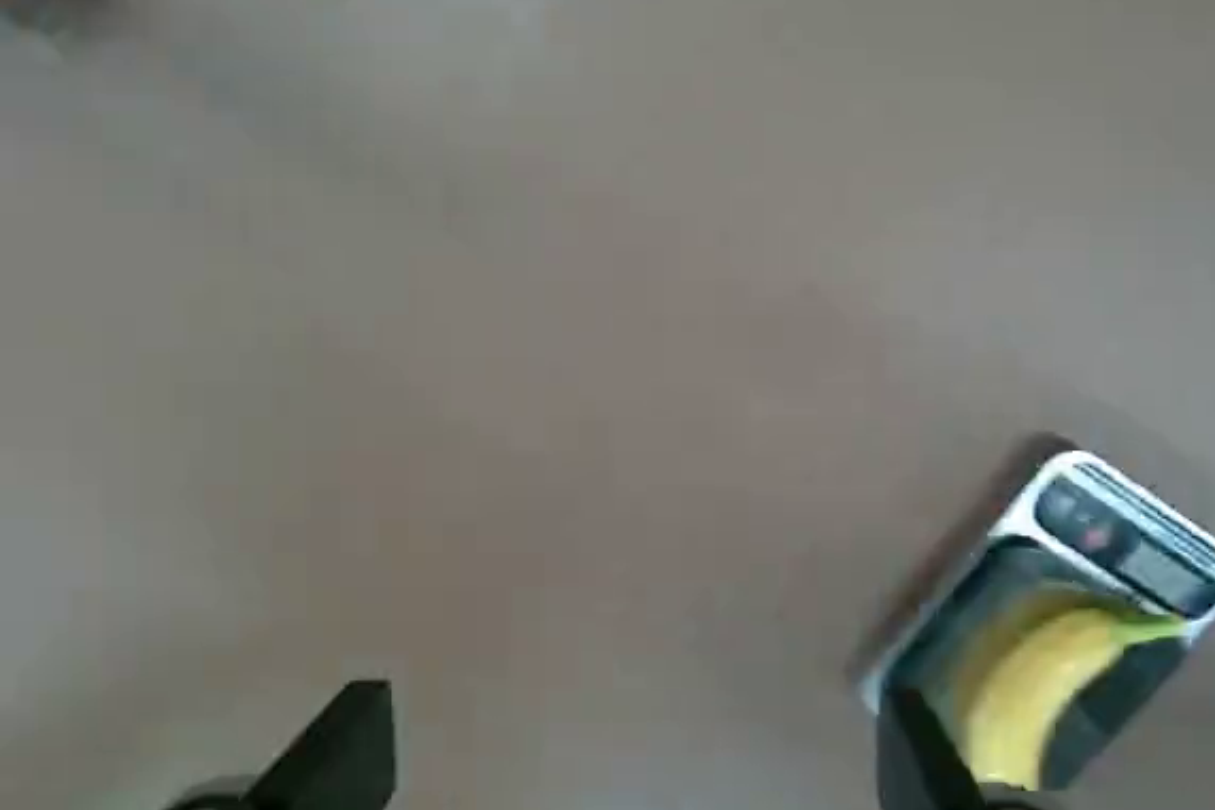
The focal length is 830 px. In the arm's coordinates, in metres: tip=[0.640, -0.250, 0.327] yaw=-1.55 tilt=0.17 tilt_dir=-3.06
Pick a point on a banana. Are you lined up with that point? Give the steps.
Banana: at (1018, 702)
Going straight down, the gripper lands at: (672, 345)
Offset right in the picture ~ 0.201 m
Offset up in the picture ~ -0.205 m
Picture right, in the arm's axes = (cos(yaw), sin(yaw)) = (cos(-1.55), sin(-1.55)) = (0.021, -1.000)
Picture up, in the arm's axes = (-sin(yaw), cos(yaw)) = (1.000, 0.021)
Move = offset right * picture right + offset up * picture up = 0.201 * (0.021, -1.000) + (-0.205) * (1.000, 0.021) = (-0.201, -0.205) m
Goal = tip + move = (0.640, -0.250) + (-0.201, -0.205) = (0.439, -0.455) m
Length of the move = sqrt((-0.201)**2 + (-0.205)**2) = 0.287 m
Lined up (within 0.02 m)? 0.287 >= 0.02, so no
